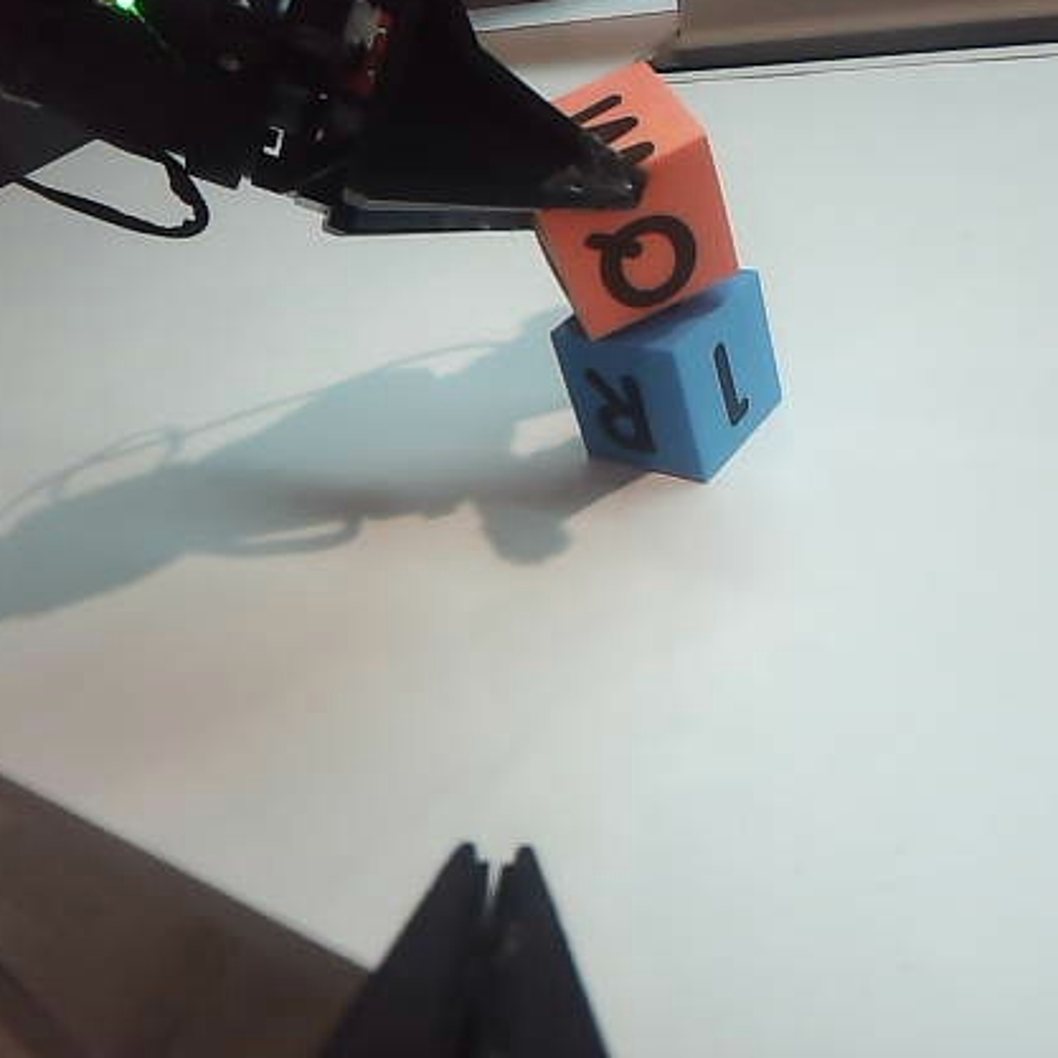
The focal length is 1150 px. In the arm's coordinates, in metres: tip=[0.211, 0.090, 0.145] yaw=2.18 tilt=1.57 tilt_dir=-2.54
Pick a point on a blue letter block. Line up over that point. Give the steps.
Blue letter block: pixel (668, 376)
Spot straight below the gripper: below the image
Gap right in the image ≈ 0.004 m
Gap up in the image ≈ 0.248 m
Image right, in the arm's axes = (cos(yaw), sin(yaw)) = (cos(2.18), sin(2.18)) = (-0.572, 0.820)
Image up, in the arm's axes = (-sin(yaw), cos(yaw)) = (-0.820, -0.572)
Move = gap right × image right + gap up × image up = 0.004 × (-0.572, 0.820) + 0.248 × (-0.820, -0.572) = (-0.206, -0.139) m
Goal = tip + move = (0.211, 0.090) + (-0.206, -0.139) = (0.005, -0.049) m
Distance to move = √((-0.206)² + (-0.139)²) = 0.249 m
Lined up before the move (within 0.02 m)? 0.249 ≥ 0.02, so no
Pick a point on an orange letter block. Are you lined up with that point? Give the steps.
Orange letter block: pixel (688, 211)
Spot straight below the gripper: below the image
Gap right in the image ≈ 0.020 m
Gap up in the image ≈ 0.266 m
Image right, in the arm's axes = (cos(yaw), sin(yaw)) = (cos(2.18), sin(2.18)) = (-0.572, 0.820)
Image up, in the arm's axes = (-sin(yaw), cos(yaw)) = (-0.820, -0.572)
Move = gap right × image right + gap up × image up = 0.020 × (-0.572, 0.820) + 0.266 × (-0.820, -0.572) = (-0.230, -0.136) m
Goal = tip + move = (0.211, 0.090) + (-0.230, -0.136) = (-0.019, -0.046) m
Distance to move = √((-0.230)² + (-0.136)²) = 0.267 m
Lined up (within 0.02 m)? 0.267 ≥ 0.02, so no
